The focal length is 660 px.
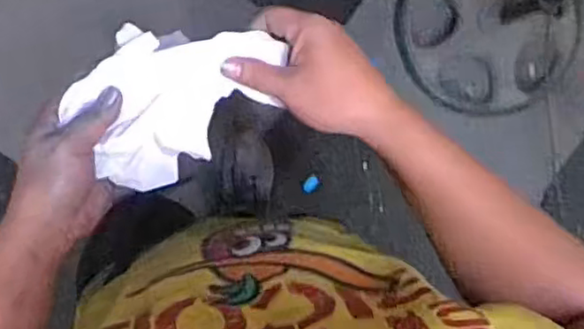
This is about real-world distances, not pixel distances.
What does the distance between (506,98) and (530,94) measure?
0.167ft

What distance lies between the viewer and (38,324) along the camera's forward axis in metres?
0.476

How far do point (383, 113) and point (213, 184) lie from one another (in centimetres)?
94.3

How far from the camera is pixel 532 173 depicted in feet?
5.173

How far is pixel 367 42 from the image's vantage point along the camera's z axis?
1.584 m

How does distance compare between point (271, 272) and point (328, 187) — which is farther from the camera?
point (328, 187)

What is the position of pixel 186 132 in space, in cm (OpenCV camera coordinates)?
(-8.6, -2.6, 53.3)

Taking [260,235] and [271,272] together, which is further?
[260,235]

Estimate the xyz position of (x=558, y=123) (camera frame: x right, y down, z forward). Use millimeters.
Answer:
(591, -92, 1519)

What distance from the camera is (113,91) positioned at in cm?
50.4

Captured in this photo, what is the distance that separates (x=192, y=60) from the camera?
1.707 feet

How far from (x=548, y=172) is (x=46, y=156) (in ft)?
4.334

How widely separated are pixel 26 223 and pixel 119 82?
0.419ft

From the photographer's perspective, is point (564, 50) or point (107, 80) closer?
point (107, 80)

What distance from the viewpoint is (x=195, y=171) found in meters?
1.404

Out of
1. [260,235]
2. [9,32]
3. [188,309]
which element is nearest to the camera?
[188,309]

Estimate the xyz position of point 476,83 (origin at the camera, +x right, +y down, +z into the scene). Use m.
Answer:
(0.419, -0.185, 1.542)

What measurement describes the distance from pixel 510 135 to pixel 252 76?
1172 mm

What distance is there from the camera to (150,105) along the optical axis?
0.517 metres

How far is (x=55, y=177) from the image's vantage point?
1.569ft

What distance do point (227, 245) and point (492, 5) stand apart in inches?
46.02

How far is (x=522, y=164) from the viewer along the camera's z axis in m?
1.579

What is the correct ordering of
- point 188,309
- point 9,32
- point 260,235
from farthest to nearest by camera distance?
point 9,32, point 260,235, point 188,309
